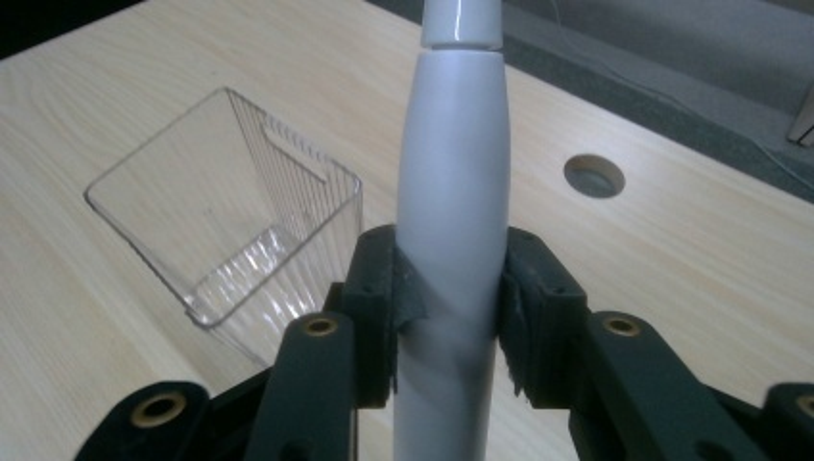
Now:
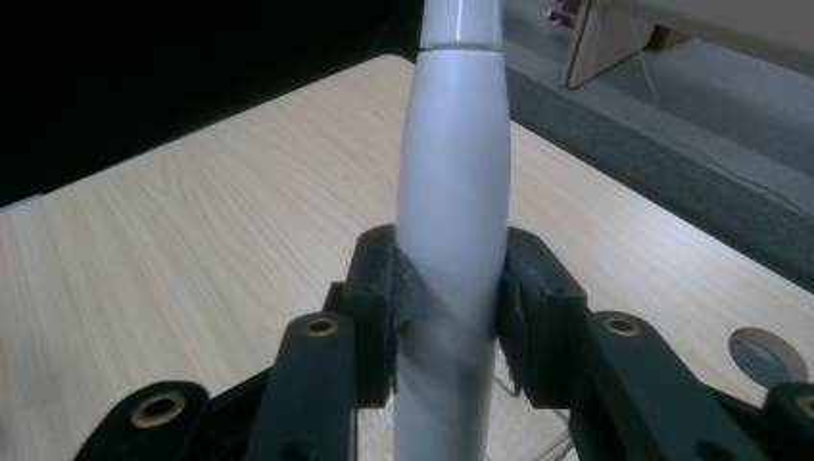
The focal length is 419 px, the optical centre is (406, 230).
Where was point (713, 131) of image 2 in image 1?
[612, 44]
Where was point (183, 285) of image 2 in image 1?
[39, 185]
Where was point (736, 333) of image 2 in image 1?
[573, 164]
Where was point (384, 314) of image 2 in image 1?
on the gripper
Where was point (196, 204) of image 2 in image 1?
[49, 111]
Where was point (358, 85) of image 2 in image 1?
out of view
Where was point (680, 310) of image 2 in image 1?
[527, 149]
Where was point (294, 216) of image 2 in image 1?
[158, 111]
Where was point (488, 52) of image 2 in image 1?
moved
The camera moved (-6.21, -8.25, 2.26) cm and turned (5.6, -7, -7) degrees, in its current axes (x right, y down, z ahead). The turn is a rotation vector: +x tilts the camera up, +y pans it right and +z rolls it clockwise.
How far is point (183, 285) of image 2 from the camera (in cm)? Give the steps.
In image 1: (39, 185)
Lens distortion: small
Without the rotation = (39, 185) rotated by (-5.6, 7, 7) degrees = (129, 191)
Disparity in y = 191 − 285 = -94 px
Pixels from centre = 191 − 230 = -39 px
Depth = (focal length × move down − pixels from centre × move ahead) ÷ disparity = (419 × (-8.25) − (-39) × 2.26) ÷ (-94) = (-3456.75 − (-88.14)) ÷ (-94) = -3368.61 ÷ (-94) = 35.8 cm
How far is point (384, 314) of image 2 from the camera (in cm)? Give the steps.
In image 1: it moves with the camera, so can't triangulate
Estimated depth ≈ 7.2 cm
